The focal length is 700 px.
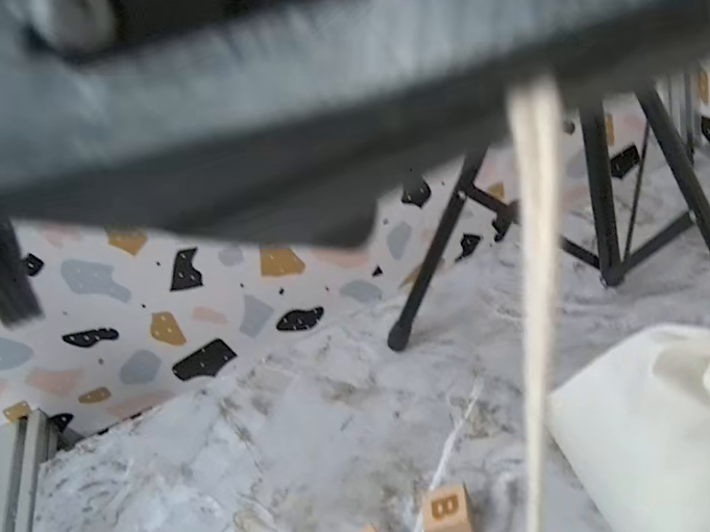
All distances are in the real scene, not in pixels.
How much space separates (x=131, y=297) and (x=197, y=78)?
26.87 inches

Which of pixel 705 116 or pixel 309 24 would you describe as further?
pixel 705 116

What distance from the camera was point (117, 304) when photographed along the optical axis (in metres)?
0.729

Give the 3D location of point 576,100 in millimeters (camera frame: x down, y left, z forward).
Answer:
(-15, -21, 64)

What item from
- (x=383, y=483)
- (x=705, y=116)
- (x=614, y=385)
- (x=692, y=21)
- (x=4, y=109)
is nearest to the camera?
(x=692, y=21)

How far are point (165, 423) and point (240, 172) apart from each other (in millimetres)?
630

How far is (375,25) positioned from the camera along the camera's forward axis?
64mm

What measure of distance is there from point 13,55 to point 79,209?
16mm

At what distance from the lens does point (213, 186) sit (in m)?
0.082

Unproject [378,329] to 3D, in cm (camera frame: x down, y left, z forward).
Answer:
(5.7, -2.9, 67.4)

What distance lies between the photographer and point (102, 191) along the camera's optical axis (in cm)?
8.2

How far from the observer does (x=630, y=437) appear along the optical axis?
1.224ft

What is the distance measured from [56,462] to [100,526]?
0.103m

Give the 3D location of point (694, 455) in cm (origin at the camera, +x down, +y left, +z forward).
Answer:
(9.6, -18.3, 34.4)

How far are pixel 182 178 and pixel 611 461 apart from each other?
1.219 ft

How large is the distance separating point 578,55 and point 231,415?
24.53 inches

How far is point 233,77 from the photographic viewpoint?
0.230 ft

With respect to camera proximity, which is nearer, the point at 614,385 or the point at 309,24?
the point at 309,24

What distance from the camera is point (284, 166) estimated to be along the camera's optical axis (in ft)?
0.251

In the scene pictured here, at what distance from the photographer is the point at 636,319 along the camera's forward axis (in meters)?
0.562

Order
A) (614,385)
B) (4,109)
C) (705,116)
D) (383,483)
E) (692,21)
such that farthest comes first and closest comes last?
(705,116), (383,483), (614,385), (4,109), (692,21)

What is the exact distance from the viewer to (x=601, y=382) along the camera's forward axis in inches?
16.18

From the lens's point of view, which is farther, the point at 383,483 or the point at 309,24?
the point at 383,483
